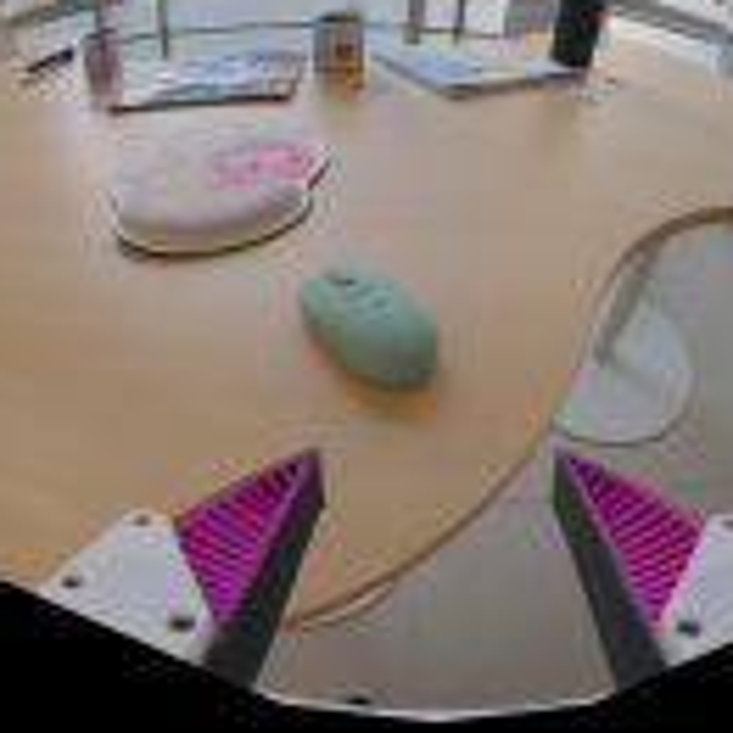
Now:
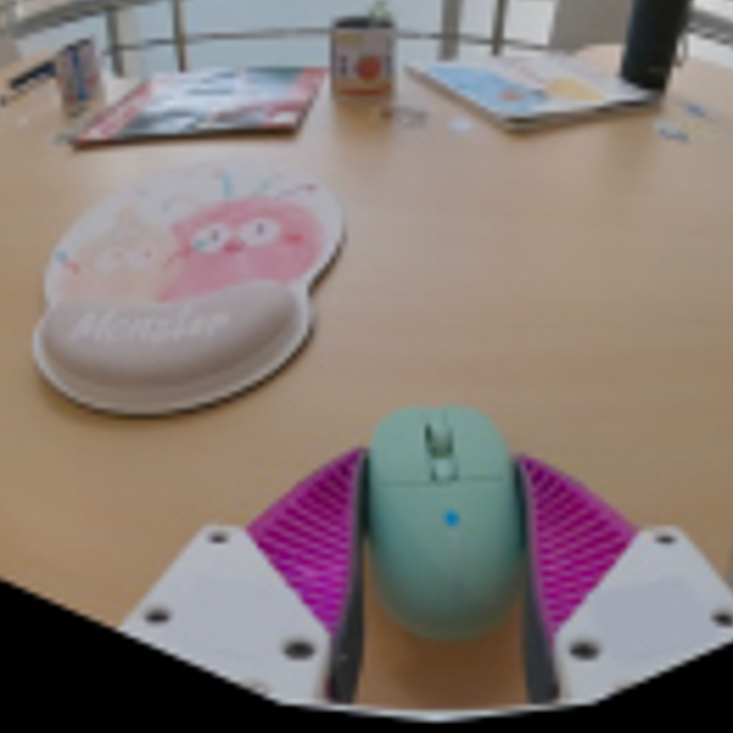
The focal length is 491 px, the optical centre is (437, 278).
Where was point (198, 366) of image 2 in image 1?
[239, 222]
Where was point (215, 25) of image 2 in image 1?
[196, 20]
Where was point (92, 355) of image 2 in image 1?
[164, 221]
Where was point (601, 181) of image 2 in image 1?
[515, 128]
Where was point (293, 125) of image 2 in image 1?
[289, 93]
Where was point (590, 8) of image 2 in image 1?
[537, 0]
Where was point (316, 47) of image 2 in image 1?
[294, 38]
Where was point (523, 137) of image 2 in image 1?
[460, 101]
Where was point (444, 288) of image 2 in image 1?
[396, 185]
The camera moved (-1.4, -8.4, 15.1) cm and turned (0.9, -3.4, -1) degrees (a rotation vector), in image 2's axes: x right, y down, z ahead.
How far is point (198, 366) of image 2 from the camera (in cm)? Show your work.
Match in image 1: (239, 222)
Lens distortion: too large to triangulate
Depth by eye ≈ 22.0 cm
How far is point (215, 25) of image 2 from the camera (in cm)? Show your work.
Match in image 1: (196, 20)
Lens distortion: too large to triangulate
Depth by eye ≈ 167.7 cm
